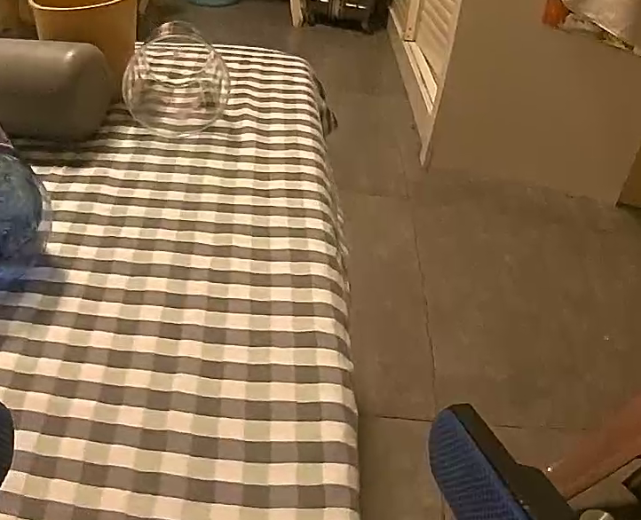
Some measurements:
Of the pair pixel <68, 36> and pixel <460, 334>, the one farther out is pixel <460, 334>.
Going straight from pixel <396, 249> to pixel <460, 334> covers 25.3 centimetres.
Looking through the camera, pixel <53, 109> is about 31.6 centimetres away.
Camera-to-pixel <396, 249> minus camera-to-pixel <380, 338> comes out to 20.0 centimetres.
